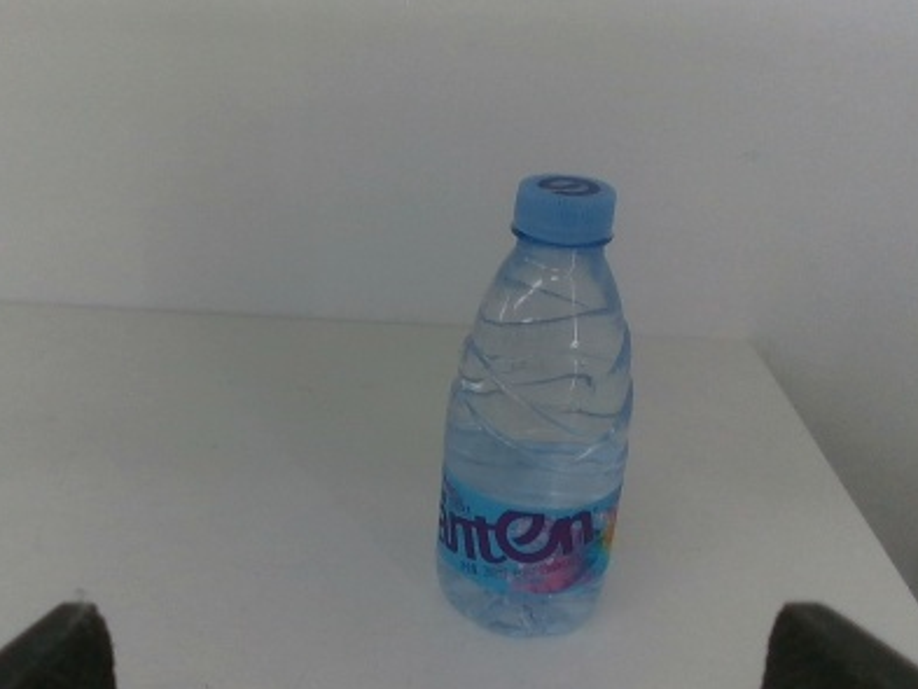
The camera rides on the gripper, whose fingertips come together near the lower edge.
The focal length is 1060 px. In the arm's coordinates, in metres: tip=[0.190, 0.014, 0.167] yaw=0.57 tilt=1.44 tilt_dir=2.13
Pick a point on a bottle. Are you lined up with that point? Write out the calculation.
Bottle: pixel (540, 391)
Where the gripper would land if lowered straight down: below the picture
Gap right in the picture ≈ 0.050 m
Gap up in the picture ≈ 0.223 m
Picture right, in the arm's axes = (cos(yaw), sin(yaw)) = (cos(0.57), sin(0.57)) = (0.842, 0.540)
Picture up, in the arm's axes = (-sin(yaw), cos(yaw)) = (-0.540, 0.842)
Move = gap right × picture right + gap up × picture up = 0.050 × (0.842, 0.540) + 0.223 × (-0.540, 0.842) = (-0.078, 0.215) m
New position = tip + move = (0.190, 0.014) + (-0.078, 0.215) = (0.112, 0.229) m
Distance to move = √((-0.078)² + 0.215²) = 0.229 m
Lined up (within 0.02 m)? 0.229 ≥ 0.02, so no
